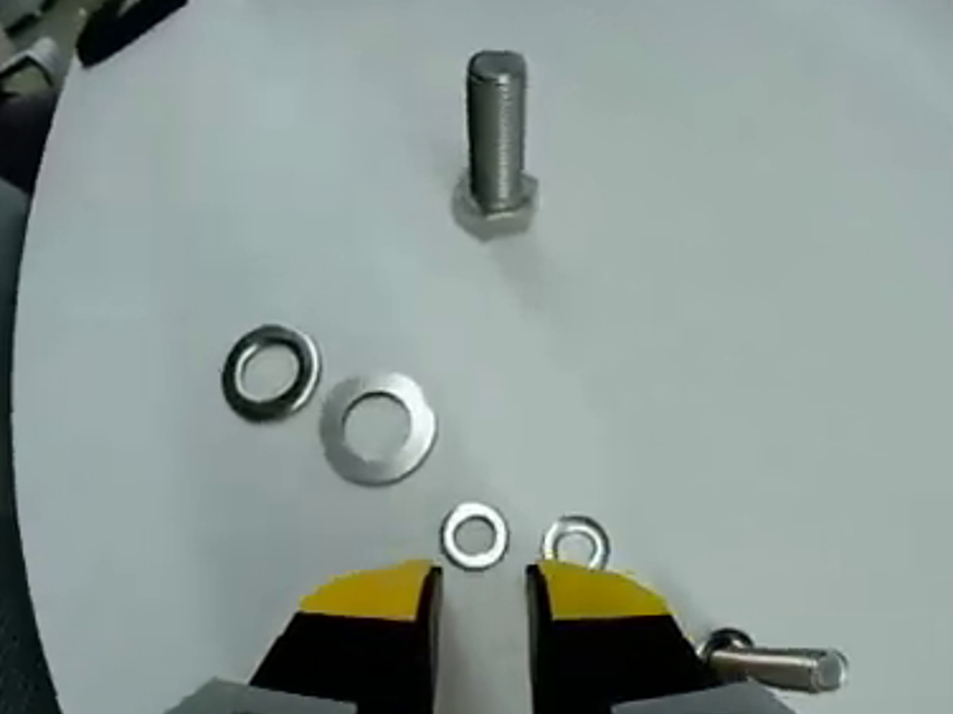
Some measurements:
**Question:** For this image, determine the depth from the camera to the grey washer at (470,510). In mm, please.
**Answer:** 146mm

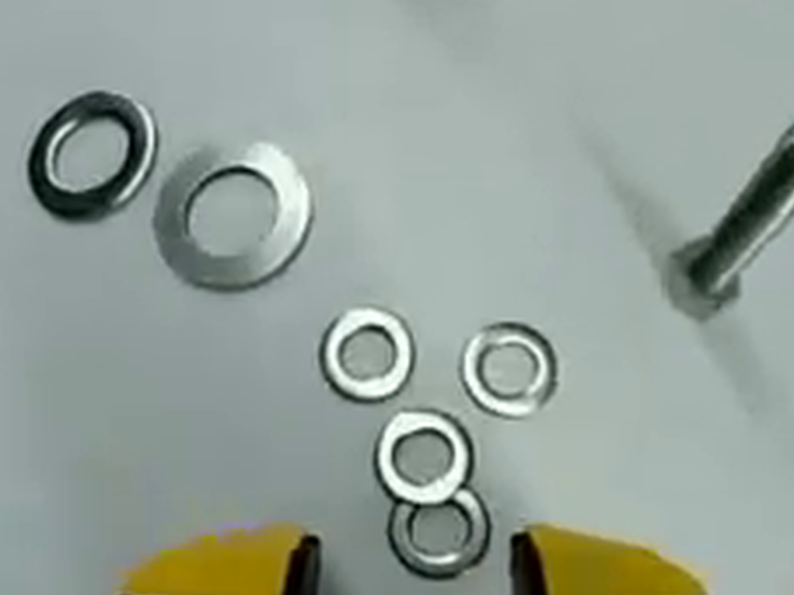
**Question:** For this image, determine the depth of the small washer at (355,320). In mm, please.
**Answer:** 151mm

